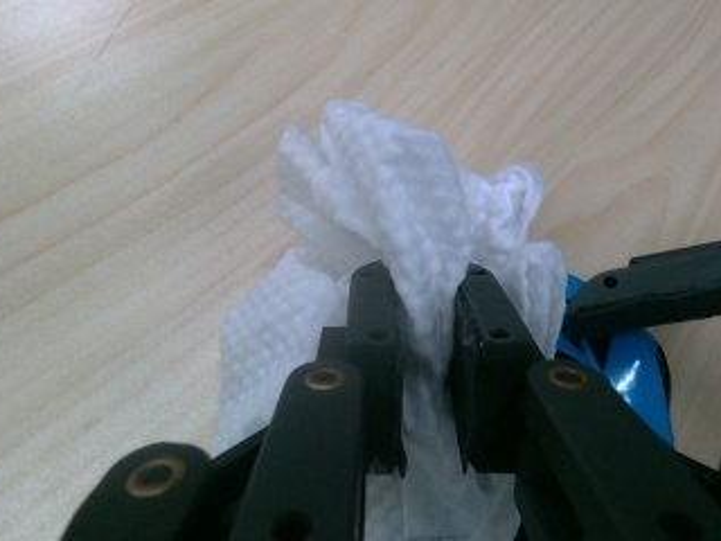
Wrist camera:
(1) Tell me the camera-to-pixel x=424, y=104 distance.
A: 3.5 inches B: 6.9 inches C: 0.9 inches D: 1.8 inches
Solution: B
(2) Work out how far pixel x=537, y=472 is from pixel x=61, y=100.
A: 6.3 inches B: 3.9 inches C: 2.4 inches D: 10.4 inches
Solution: A
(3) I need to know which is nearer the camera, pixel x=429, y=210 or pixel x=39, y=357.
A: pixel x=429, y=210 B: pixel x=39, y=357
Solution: A
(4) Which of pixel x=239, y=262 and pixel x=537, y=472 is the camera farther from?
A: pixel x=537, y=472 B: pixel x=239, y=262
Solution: B
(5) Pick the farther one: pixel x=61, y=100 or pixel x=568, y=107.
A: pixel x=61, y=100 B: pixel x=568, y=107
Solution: B
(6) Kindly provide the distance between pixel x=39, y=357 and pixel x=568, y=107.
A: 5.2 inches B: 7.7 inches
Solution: B
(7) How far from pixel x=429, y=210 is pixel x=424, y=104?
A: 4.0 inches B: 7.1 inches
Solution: A
